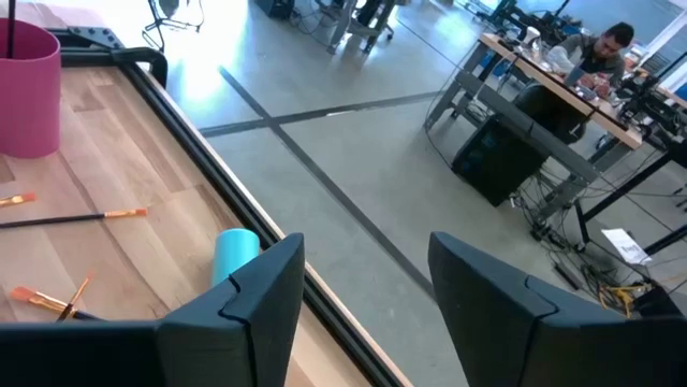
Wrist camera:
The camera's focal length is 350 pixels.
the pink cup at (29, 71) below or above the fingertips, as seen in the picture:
Above
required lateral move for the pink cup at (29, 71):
Left
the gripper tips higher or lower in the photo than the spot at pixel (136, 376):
Higher
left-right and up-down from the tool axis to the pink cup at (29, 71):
31.2 cm left, 4.5 cm up
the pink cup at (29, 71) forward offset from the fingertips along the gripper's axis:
25.6 cm
